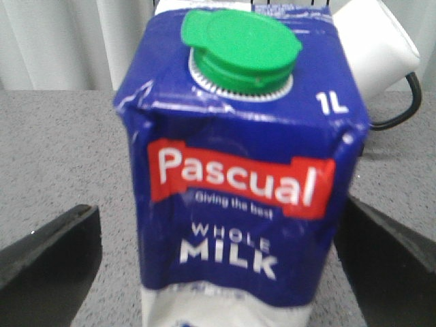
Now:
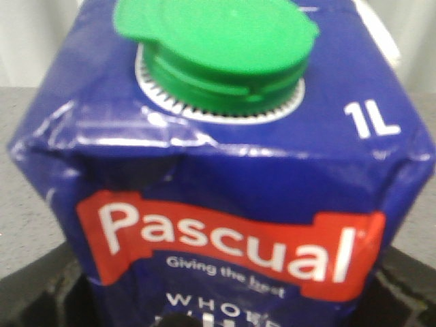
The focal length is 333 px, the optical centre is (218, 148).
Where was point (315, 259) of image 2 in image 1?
moved
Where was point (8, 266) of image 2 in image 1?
hidden
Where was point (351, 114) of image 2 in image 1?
moved
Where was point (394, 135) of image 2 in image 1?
moved
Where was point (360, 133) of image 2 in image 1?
moved
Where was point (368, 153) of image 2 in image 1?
moved
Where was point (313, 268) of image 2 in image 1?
moved
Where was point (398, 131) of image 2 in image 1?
moved
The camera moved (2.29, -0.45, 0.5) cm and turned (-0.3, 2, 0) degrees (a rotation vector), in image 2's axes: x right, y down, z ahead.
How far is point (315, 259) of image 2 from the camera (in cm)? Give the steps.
Match in image 1: it moved, so can't triangulate
Estimated depth ≈ 6.0 cm
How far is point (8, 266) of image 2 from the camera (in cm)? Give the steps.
Match in image 1: hidden, so can't triangulate
Estimated depth ≈ 26.5 cm
